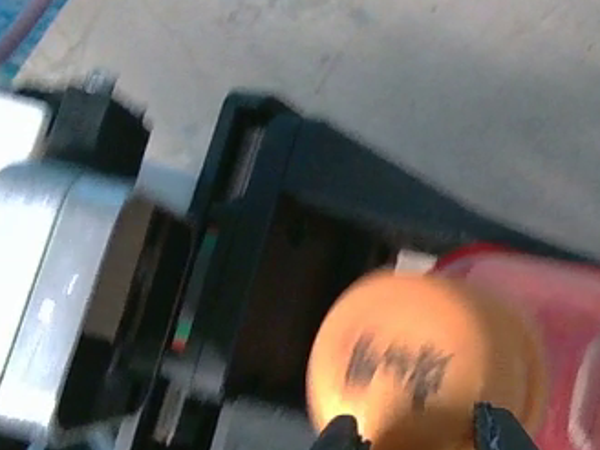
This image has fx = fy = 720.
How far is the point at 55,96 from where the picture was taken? ~0.137 meters
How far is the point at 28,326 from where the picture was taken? ~0.117 meters
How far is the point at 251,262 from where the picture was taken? ~0.171 meters
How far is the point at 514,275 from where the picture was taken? ~0.138 meters
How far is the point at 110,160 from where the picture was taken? ~0.135 meters
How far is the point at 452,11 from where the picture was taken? ~0.381 meters
